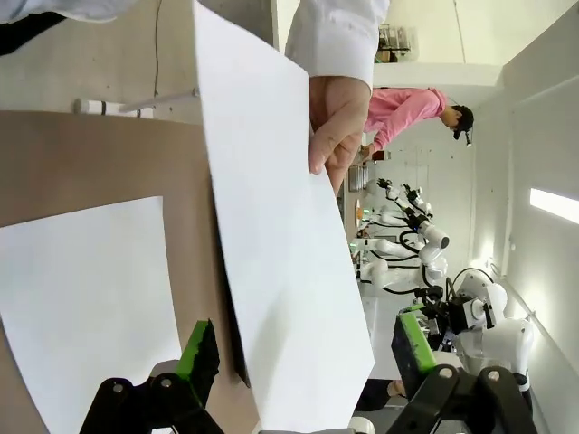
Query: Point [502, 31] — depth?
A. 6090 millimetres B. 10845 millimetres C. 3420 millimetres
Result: C
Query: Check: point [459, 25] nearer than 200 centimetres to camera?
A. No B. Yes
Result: A
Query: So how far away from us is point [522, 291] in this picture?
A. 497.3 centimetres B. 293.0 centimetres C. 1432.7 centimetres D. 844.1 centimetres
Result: B
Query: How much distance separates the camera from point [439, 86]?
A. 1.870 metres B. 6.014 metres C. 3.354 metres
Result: C
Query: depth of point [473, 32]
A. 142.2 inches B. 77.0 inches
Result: A
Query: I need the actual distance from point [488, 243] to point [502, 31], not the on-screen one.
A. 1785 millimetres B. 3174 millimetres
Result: B
